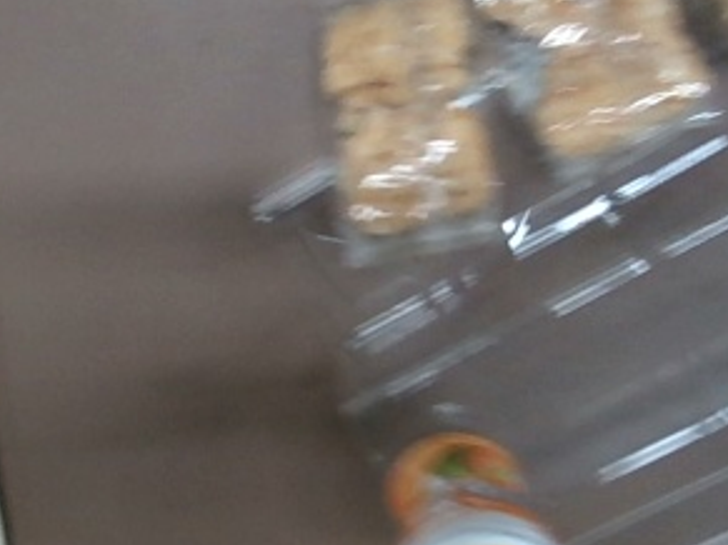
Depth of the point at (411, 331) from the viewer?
468 mm
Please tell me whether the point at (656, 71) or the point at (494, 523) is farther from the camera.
the point at (656, 71)
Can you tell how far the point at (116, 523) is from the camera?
491 mm
